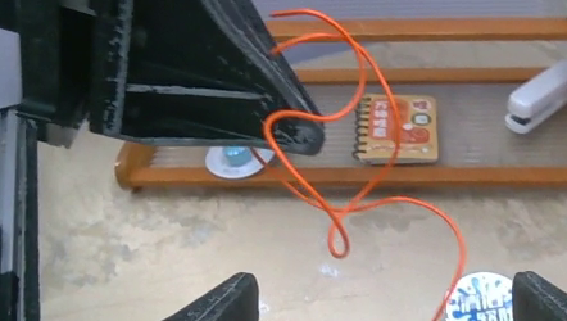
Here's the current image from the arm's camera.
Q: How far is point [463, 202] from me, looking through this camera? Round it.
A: 0.53 metres.
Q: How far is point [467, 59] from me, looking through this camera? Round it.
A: 0.69 metres.
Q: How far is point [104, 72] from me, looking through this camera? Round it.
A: 0.20 metres.
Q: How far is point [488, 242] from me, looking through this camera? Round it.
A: 0.49 metres.
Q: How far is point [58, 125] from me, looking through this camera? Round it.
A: 0.19 metres.
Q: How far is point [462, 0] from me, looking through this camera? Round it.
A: 0.53 metres.
